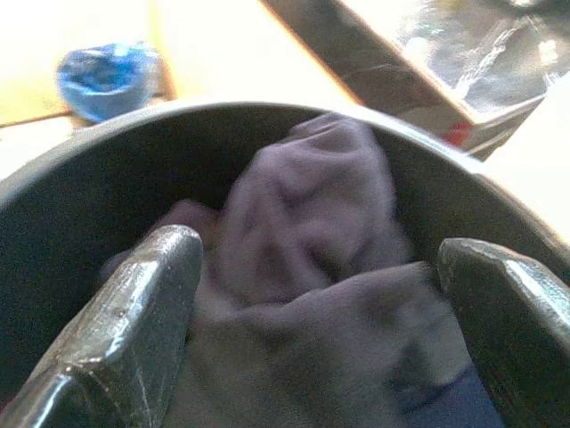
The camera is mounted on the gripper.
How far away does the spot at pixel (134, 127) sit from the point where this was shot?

6.9 inches

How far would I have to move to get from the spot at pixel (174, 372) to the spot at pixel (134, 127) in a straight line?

5.2 inches

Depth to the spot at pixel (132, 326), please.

2.4 inches

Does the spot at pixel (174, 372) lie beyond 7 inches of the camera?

nope

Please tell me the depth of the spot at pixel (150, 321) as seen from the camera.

2.6 inches

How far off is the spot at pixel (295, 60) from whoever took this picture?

20.1 inches

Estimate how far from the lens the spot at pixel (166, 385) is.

2.9 inches

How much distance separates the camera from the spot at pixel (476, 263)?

3.2 inches

